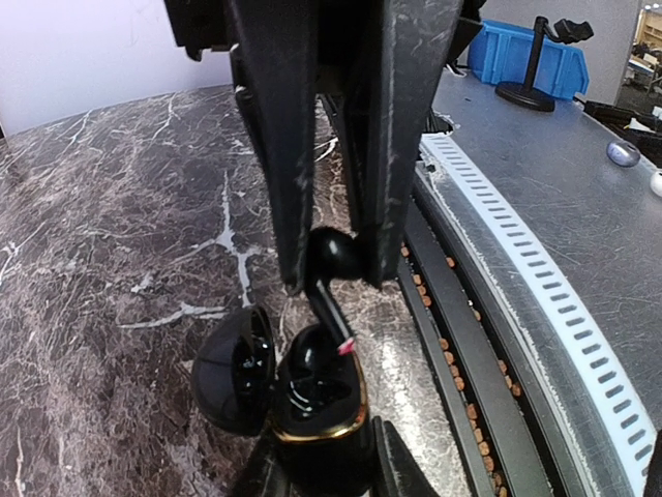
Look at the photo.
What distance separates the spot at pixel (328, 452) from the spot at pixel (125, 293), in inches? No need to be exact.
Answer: In the real scene, the spot at pixel (328, 452) and the spot at pixel (125, 293) are separated by 8in, point to point.
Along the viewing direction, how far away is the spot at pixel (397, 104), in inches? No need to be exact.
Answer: In camera coordinates, the spot at pixel (397, 104) has a depth of 3in.
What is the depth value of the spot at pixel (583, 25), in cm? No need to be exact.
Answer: Measured from the camera, the spot at pixel (583, 25) is 36cm away.
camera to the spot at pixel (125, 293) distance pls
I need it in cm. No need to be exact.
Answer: The z-distance from the camera to the spot at pixel (125, 293) is 22cm.
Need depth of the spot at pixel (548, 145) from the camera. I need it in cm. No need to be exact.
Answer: The depth of the spot at pixel (548, 145) is 38cm.
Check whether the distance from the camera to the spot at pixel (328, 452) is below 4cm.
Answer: No.
